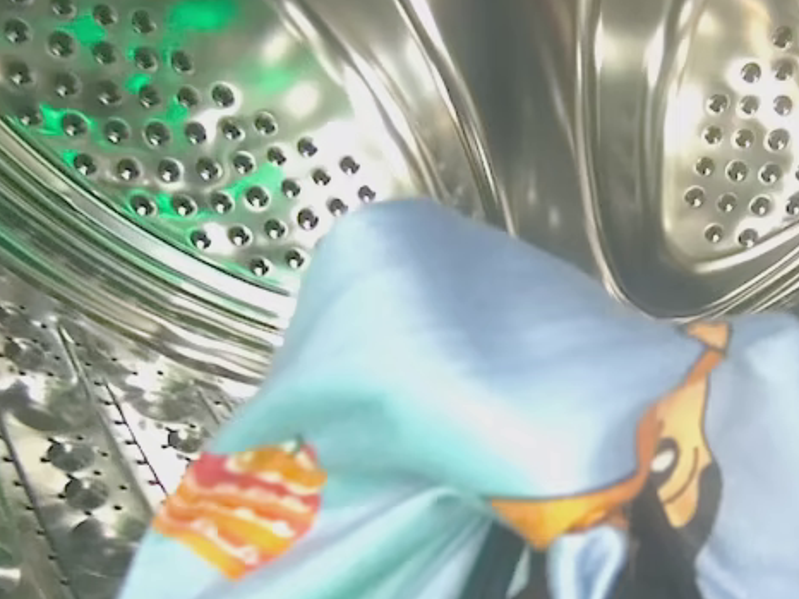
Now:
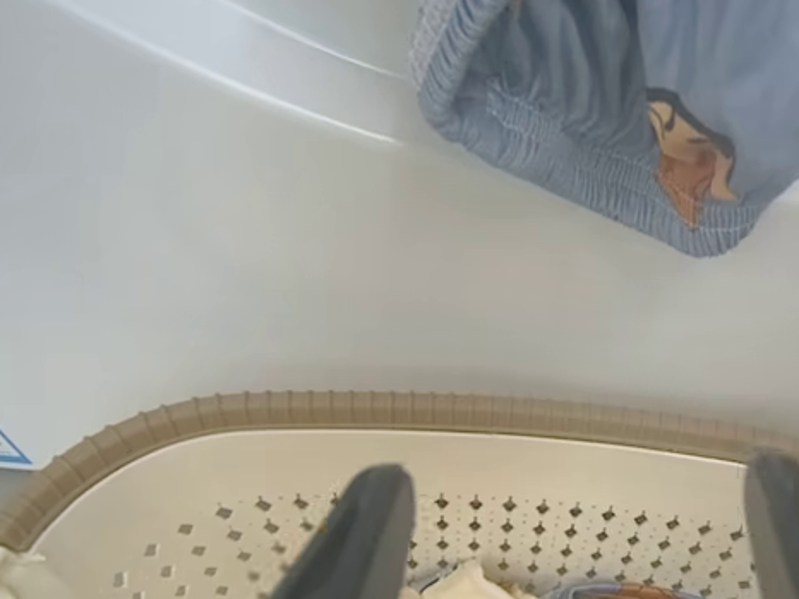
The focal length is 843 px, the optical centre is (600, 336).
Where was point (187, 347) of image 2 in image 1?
out of view
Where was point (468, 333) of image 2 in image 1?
out of view
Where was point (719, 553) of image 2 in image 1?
out of view
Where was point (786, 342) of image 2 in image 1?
out of view
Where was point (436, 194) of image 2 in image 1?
out of view
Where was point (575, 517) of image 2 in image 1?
out of view
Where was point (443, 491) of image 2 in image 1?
out of view
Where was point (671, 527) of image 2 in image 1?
out of view
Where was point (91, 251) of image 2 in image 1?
out of view
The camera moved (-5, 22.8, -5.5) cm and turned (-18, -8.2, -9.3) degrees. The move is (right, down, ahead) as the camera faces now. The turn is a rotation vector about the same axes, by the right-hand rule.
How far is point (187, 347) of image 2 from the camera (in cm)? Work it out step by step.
In image 1: out of view, so can't triangulate
Estimated depth ~ 27.5 cm
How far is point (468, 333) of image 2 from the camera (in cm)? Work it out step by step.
In image 1: out of view, so can't triangulate
Estimated depth ~ 26.8 cm
